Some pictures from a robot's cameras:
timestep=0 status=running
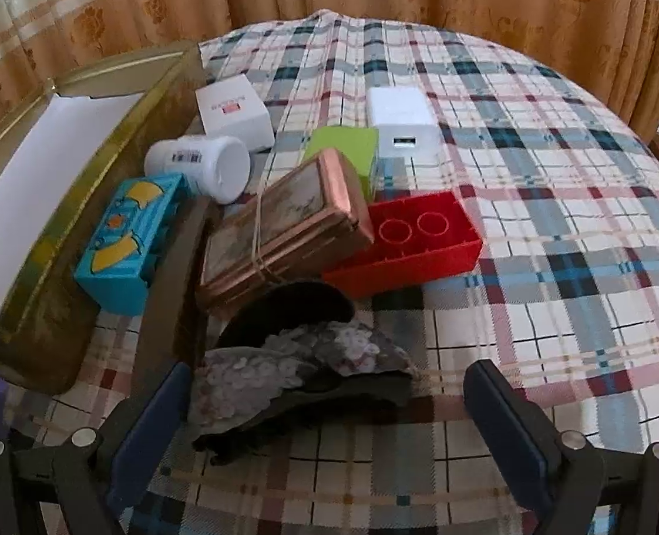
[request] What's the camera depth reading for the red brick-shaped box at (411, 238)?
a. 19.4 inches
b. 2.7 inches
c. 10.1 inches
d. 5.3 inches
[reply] d. 5.3 inches
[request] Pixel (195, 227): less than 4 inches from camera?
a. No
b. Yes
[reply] a. No
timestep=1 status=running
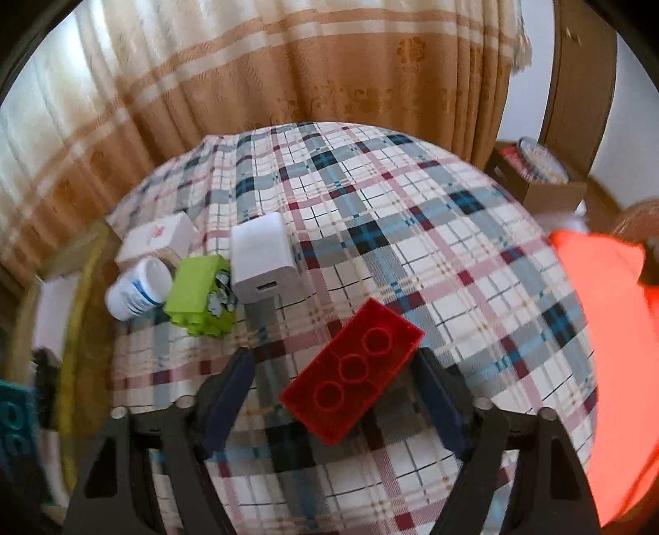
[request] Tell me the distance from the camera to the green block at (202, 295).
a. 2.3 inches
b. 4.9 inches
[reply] b. 4.9 inches
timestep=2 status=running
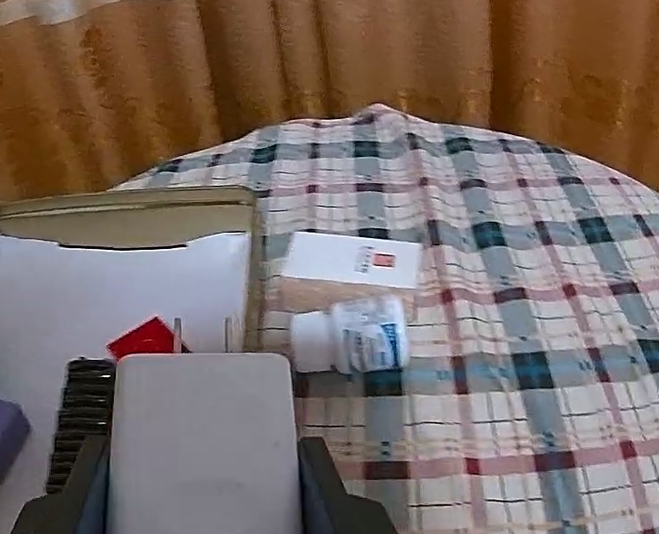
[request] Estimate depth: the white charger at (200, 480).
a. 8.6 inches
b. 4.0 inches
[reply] b. 4.0 inches
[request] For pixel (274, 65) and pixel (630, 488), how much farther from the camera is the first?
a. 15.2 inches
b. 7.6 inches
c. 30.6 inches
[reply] a. 15.2 inches
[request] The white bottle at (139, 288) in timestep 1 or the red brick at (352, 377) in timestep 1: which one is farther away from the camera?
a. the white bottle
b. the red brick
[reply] a. the white bottle
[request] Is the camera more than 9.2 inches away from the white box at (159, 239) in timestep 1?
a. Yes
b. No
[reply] b. No
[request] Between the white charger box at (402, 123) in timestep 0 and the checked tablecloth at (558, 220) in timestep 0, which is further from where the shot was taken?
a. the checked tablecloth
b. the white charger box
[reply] b. the white charger box
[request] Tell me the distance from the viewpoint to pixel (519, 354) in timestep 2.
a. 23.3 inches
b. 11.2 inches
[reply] b. 11.2 inches
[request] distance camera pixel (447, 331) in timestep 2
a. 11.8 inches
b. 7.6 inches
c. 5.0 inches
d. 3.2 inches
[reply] a. 11.8 inches
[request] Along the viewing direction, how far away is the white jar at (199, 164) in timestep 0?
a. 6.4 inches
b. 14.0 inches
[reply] a. 6.4 inches
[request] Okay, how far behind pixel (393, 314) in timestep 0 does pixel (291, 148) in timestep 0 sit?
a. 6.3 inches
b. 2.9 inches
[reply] b. 2.9 inches
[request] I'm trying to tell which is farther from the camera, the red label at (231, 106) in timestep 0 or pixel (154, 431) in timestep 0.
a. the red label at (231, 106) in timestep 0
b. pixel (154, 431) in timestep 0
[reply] a. the red label at (231, 106) in timestep 0
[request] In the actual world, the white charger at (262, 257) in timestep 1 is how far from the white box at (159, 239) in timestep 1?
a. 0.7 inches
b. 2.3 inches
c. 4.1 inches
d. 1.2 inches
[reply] c. 4.1 inches
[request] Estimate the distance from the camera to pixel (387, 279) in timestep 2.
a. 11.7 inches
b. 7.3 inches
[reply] a. 11.7 inches
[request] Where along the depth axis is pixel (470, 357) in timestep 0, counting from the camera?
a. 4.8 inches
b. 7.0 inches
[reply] a. 4.8 inches
